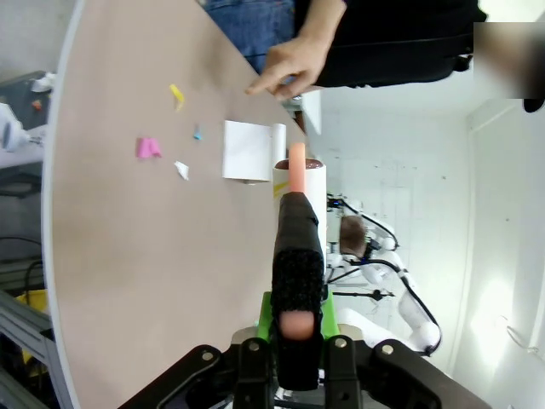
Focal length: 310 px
Question: What's the distance to the point at (380, 140) from the camera position?
Answer: approximately 378 centimetres

Question: Is distance camera to the point at (511, 118) smaller than 100 centimetres?
Answer: nope

Question: What's the range from the camera to the point at (24, 239)?
Answer: approximately 84 centimetres

Question: Let me know the depth of the point at (460, 237).
Answer: approximately 345 centimetres

Question: Using depth, how far is the point at (238, 317) from the point at (511, 118)?
Answer: approximately 303 centimetres

Question: Work out whether the point at (470, 162) or the point at (238, 317) is the more distant one.
Answer: the point at (470, 162)

Question: From the point at (24, 239), how far is the point at (492, 287)?
Answer: approximately 371 centimetres

Question: At what distance from the camera does the point at (492, 287) appear?
Answer: approximately 260 centimetres

